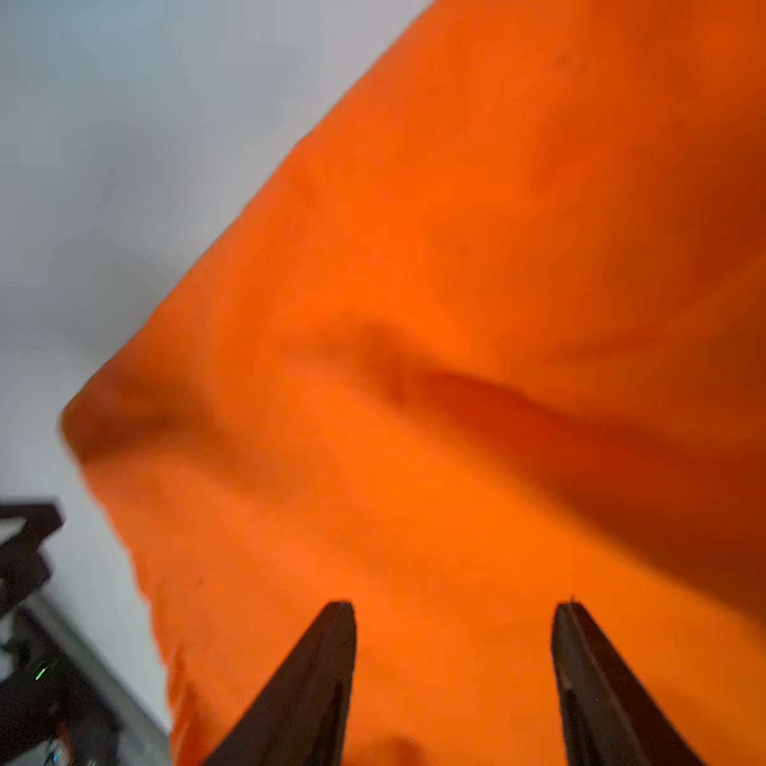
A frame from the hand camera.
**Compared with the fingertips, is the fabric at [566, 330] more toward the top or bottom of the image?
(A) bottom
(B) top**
B

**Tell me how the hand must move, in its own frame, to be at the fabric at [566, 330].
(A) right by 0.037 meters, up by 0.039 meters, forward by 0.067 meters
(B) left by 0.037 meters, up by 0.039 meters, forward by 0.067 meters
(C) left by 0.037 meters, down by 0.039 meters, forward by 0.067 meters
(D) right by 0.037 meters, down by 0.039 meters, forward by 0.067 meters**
A

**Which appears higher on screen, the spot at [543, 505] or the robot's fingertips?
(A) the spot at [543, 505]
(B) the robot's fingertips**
A

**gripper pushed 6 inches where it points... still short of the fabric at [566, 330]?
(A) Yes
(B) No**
B

